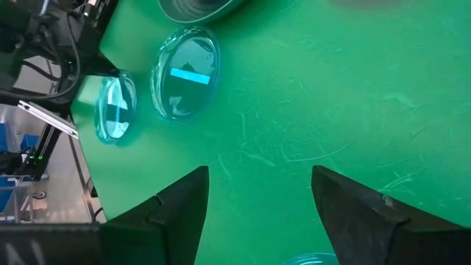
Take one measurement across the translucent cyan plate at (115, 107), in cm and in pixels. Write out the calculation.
Physical size ≈ 15.3 cm
Edge pixels: (106, 143), (124, 72)
Size in pixels = √((124 - 106)² + (143 - 72)²) = 73 px
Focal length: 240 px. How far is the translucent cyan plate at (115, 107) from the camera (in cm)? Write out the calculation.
Distance from the camera = focal length × physical size / size in pixels = 240 × 15.3 / 73 = 50.3 cm
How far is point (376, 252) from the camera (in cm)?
6.4
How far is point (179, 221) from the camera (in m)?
0.068
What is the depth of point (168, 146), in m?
0.382
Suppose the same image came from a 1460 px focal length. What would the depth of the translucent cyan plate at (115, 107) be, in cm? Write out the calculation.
Distance from the camera = focal length × physical size / size in pixels = 1460 × 15.3 / 73 = 306.0 cm
